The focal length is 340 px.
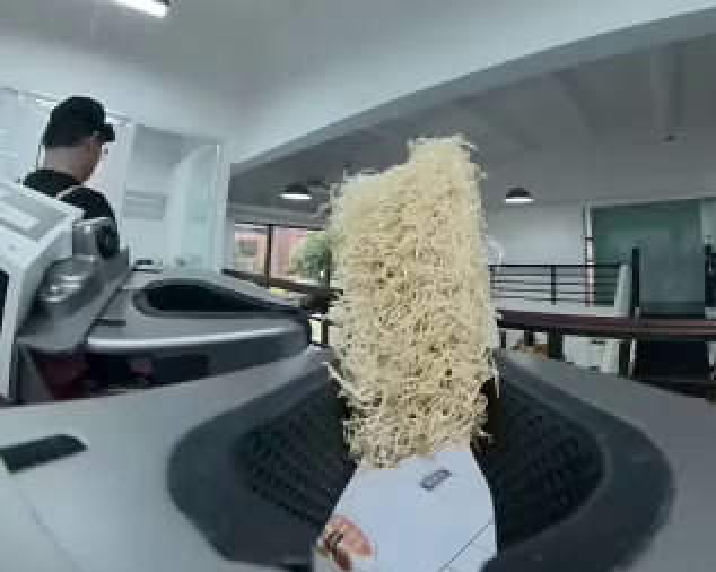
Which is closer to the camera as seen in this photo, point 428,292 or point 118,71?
point 428,292

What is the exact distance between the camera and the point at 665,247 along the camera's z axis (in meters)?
4.219

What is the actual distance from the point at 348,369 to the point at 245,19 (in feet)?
12.521

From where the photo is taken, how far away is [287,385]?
0.298 feet

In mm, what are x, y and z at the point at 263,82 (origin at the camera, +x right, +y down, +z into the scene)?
(-1043, -1974, 3051)

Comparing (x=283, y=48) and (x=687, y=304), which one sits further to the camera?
(x=687, y=304)

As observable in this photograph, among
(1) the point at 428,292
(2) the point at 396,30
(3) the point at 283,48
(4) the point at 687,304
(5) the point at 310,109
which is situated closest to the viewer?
(1) the point at 428,292

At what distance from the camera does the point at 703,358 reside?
10.646ft

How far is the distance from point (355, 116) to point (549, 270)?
508.6 centimetres

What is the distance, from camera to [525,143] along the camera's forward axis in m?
4.928

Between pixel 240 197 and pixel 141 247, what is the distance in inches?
102.80

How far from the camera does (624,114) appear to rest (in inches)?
132.38

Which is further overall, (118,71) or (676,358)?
(676,358)

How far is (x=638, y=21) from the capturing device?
2.376ft

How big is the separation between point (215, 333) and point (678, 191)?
6.217 metres

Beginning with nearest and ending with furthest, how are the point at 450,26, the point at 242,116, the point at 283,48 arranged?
the point at 450,26 < the point at 283,48 < the point at 242,116

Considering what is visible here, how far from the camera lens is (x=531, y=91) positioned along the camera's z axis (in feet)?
10.878

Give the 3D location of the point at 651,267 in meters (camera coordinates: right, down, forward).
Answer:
(4.797, -0.012, 4.448)

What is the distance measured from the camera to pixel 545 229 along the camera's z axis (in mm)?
5512

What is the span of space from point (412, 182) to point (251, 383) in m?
0.071

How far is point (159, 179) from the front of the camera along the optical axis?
3.468m

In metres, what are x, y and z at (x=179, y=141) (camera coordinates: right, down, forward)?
(-1.871, -1.351, 3.169)

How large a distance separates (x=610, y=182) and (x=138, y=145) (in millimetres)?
6549
